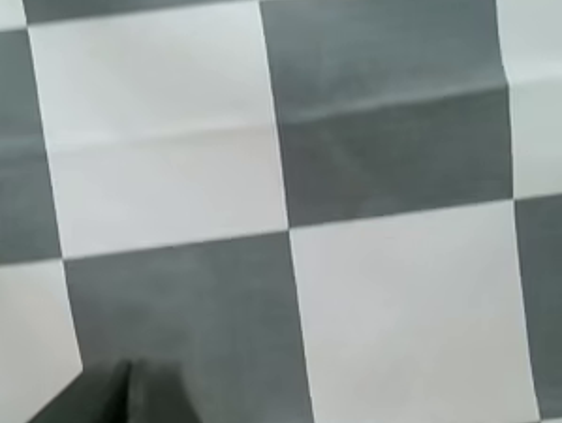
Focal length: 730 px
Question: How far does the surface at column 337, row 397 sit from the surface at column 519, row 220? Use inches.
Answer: about 6.9 inches

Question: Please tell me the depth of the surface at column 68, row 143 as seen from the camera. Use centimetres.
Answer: about 48.0 centimetres

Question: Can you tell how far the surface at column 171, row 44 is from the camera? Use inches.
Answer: about 18.8 inches

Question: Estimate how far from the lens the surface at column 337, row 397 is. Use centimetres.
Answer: about 51.2 centimetres

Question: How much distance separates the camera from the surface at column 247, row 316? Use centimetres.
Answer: about 50.8 centimetres

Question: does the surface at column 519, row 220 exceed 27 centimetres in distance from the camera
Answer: yes

